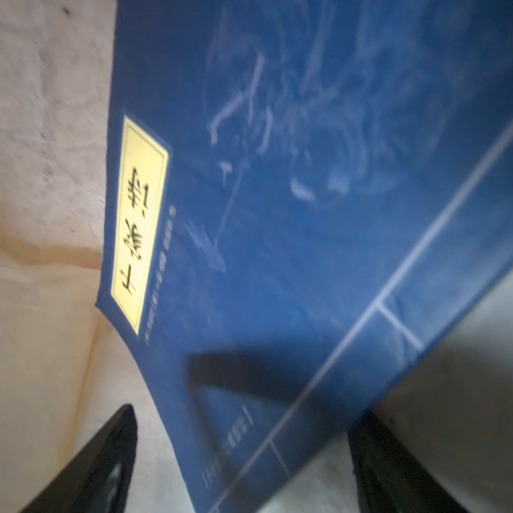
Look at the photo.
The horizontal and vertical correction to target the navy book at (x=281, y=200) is 9 millimetres right and 69 millimetres up.
